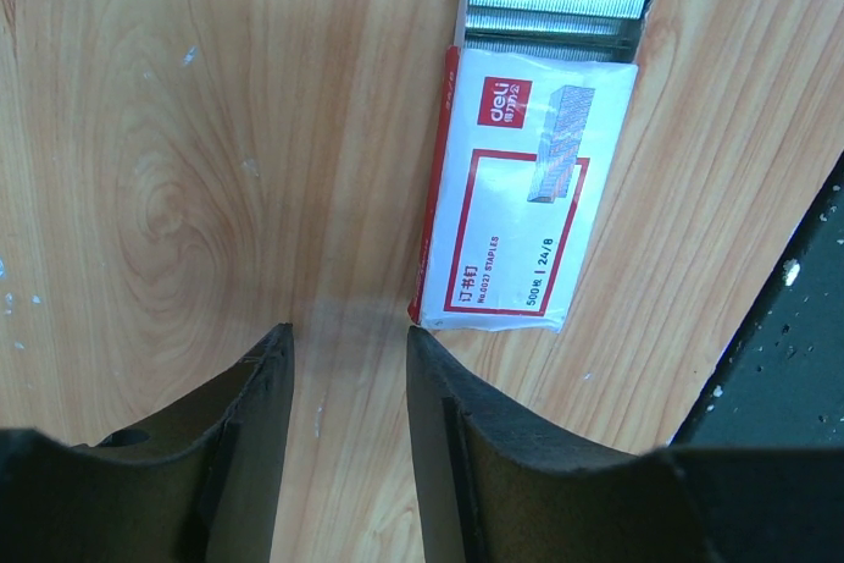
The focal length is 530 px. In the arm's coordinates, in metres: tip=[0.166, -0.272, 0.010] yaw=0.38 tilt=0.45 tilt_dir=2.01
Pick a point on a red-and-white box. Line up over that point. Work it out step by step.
Red-and-white box: at (532, 110)
Where the gripper would land: (348, 330)
Error right in the picture ≈ 0.039 m
Error up in the picture ≈ 0.064 m
Picture right, in the arm's axes = (cos(yaw), sin(yaw)) = (cos(0.38), sin(0.38)) = (0.929, 0.371)
Picture up, in the arm's axes = (-sin(yaw), cos(yaw)) = (-0.371, 0.929)
Move = error right × picture right + error up × picture up = 0.039 × (0.929, 0.371) + 0.064 × (-0.371, 0.929) = (0.012, 0.074) m
New position = tip + move = (0.166, -0.272) + (0.012, 0.074) = (0.178, -0.198) m
Distance to move = √(0.012² + 0.074²) = 0.075 m
Already lined up (within 0.02 m)? 0.075 ≥ 0.02, so no
